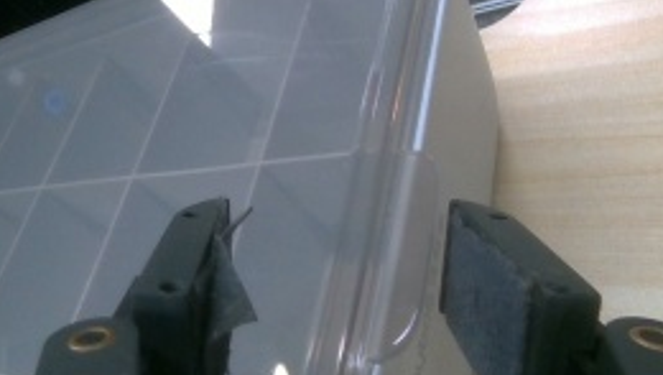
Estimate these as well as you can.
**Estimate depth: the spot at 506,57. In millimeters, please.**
approx. 227 millimeters

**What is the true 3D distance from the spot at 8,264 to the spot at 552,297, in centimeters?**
approx. 22.8 centimeters

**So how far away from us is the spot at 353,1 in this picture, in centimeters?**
approx. 18.4 centimeters

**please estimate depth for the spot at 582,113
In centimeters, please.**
approx. 20.1 centimeters

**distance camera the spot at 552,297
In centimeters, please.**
approx. 7.0 centimeters

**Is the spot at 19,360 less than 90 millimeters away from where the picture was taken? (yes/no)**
no

